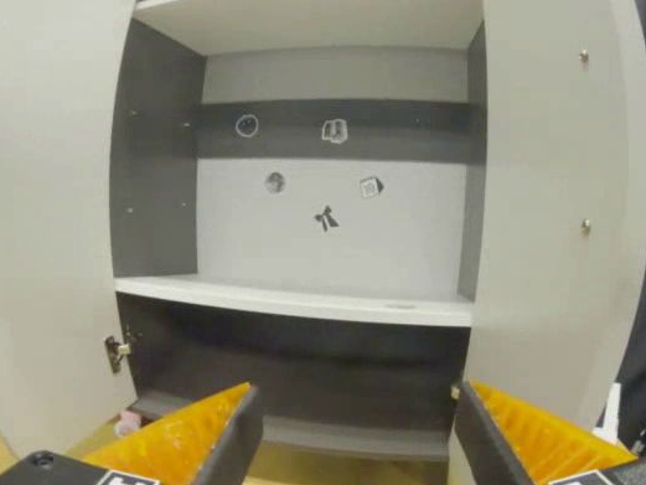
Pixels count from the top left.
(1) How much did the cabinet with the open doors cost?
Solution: The photo doesn't show what the cabinet cost, so I can't tell.
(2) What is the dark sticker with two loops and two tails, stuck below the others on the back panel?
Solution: It is a sticker of a bow.
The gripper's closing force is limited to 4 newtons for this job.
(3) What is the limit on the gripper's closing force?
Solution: The closing force is limited to 4 newtons.
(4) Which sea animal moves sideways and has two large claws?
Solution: A crab
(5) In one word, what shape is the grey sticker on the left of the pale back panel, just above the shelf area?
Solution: Round
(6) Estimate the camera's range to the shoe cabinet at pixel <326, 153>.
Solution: about 26.2 inches
